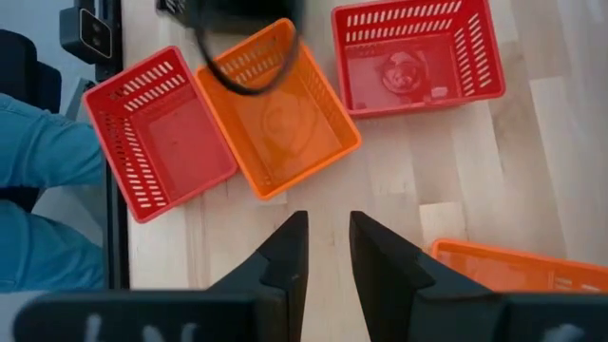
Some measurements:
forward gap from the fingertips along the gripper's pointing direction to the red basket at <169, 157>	25.0 centimetres.
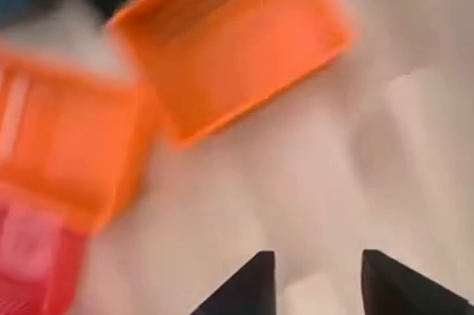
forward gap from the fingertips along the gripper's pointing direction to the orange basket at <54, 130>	29.4 centimetres.
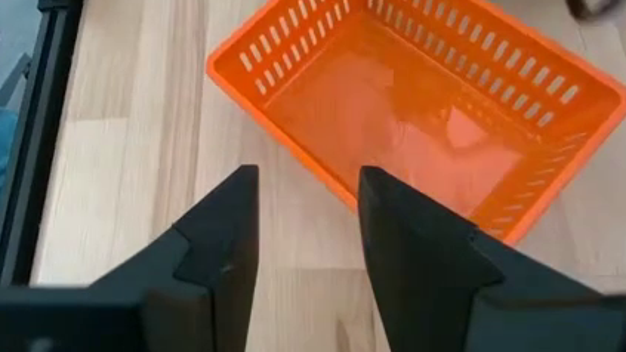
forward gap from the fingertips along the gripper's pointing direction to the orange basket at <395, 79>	16.8 centimetres.
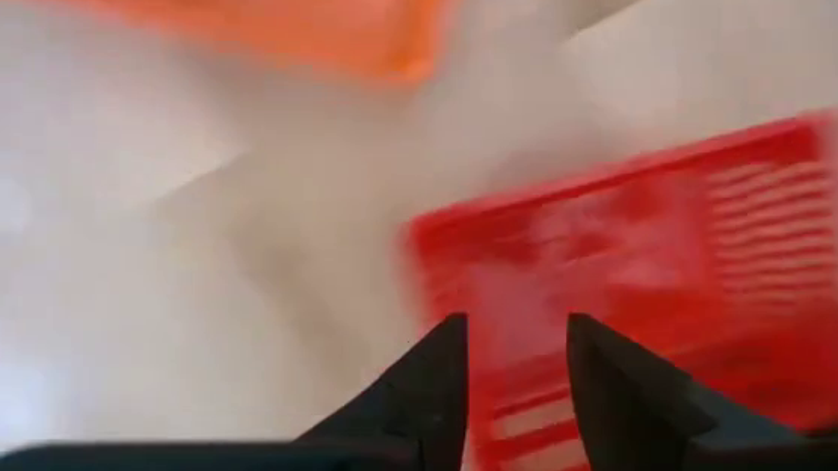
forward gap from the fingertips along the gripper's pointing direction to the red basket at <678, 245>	11.6 centimetres.
